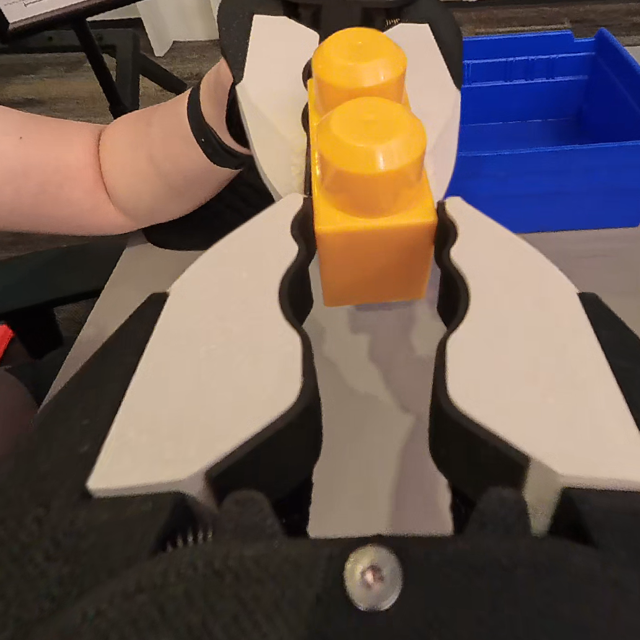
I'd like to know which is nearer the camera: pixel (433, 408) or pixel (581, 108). Pixel (433, 408).
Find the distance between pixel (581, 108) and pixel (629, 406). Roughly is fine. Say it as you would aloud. Twenty-two inches.
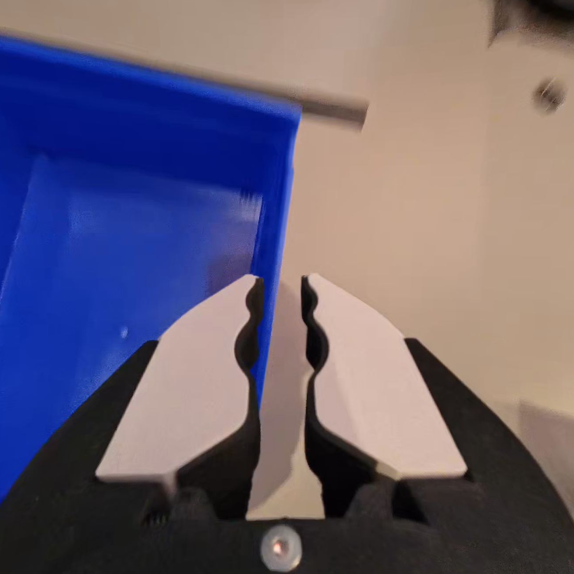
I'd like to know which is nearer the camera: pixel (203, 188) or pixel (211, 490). Pixel (211, 490).
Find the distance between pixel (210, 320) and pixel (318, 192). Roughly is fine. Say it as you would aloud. Ten inches.
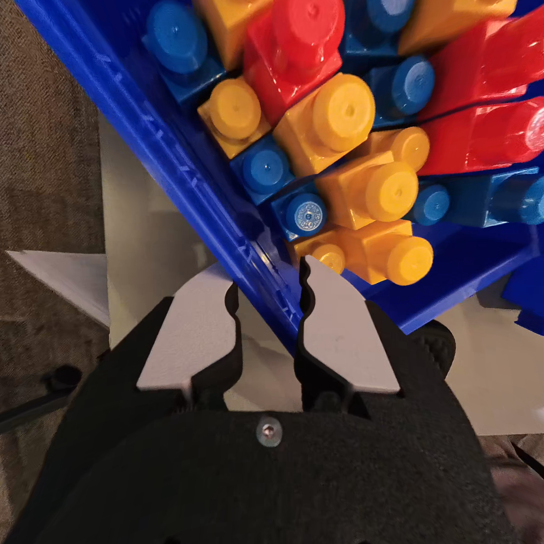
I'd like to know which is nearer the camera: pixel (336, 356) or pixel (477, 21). Pixel (336, 356).
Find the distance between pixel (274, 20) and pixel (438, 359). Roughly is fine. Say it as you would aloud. Thirteen inches.
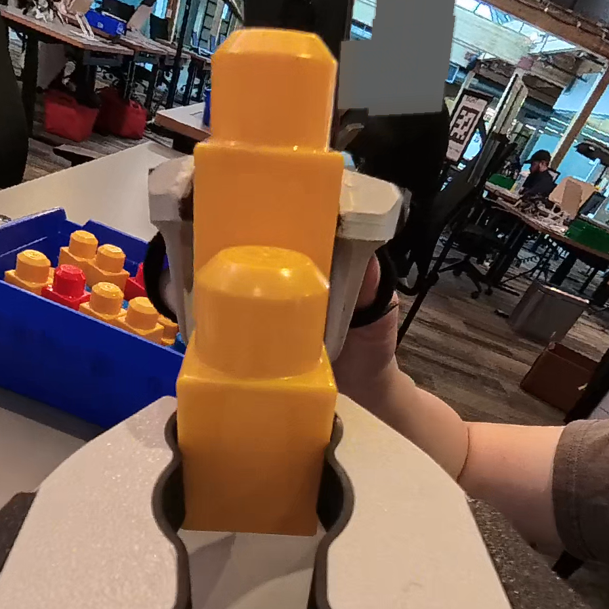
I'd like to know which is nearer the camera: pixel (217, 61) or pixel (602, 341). Pixel (217, 61).
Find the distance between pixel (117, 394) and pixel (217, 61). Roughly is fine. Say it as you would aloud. Fourteen inches.
